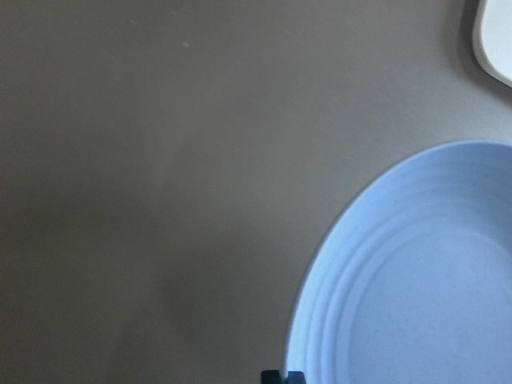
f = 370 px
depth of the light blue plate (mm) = 193
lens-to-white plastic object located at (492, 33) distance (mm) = 330
